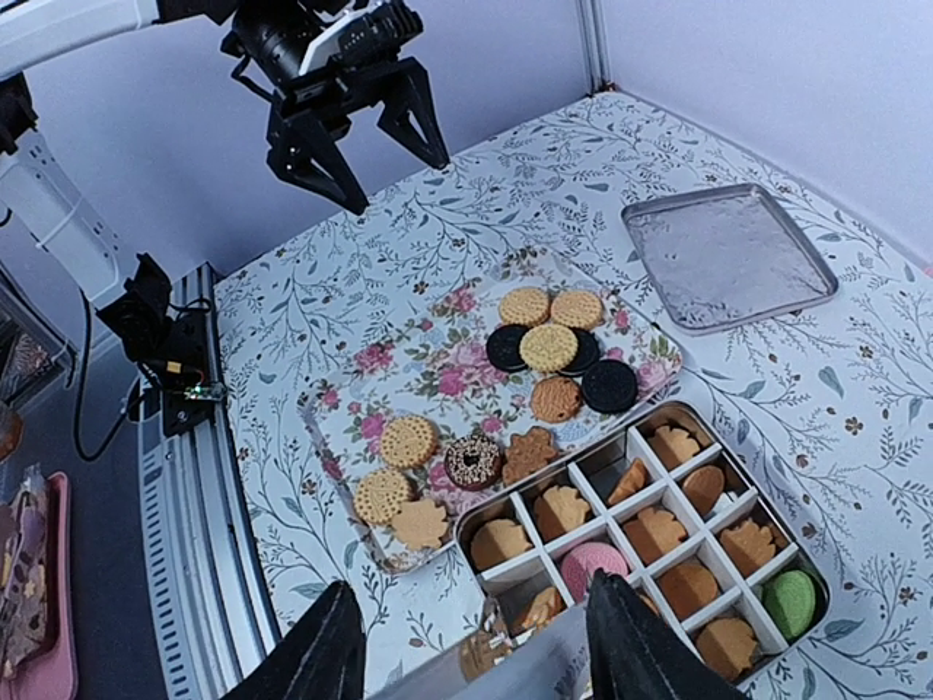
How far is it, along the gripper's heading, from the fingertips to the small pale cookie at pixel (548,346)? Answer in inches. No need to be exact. 12 inches.
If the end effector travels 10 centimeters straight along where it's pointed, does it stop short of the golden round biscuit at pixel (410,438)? Yep.
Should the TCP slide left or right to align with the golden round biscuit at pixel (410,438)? Left.
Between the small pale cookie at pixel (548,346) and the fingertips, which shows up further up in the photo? The small pale cookie at pixel (548,346).
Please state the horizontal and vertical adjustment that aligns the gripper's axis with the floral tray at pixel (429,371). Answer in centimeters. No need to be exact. Left: 4 centimeters and down: 12 centimeters.
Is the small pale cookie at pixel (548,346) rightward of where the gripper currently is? Yep.
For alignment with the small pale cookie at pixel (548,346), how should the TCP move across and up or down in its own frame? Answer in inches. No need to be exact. Right: 3 inches and down: 3 inches.
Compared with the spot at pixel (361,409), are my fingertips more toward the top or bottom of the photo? Bottom.
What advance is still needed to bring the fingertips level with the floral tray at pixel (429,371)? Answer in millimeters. 336 millimeters.
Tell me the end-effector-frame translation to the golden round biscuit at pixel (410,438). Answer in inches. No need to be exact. Left: 2 inches, down: 6 inches and forward: 10 inches.
